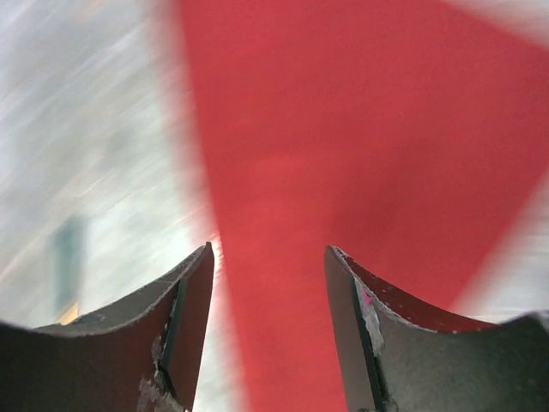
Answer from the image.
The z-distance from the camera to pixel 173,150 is 309 mm.
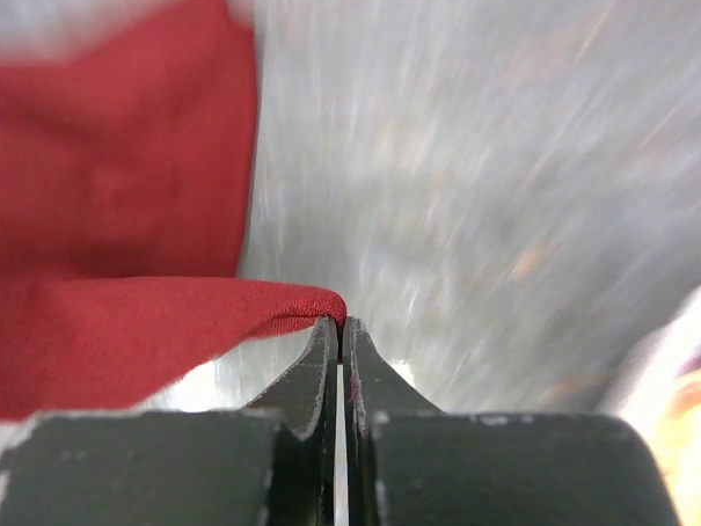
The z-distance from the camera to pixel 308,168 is 368 mm.
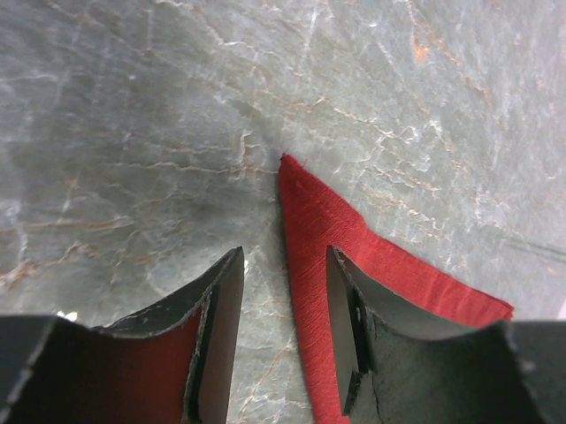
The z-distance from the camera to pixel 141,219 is 133 mm.
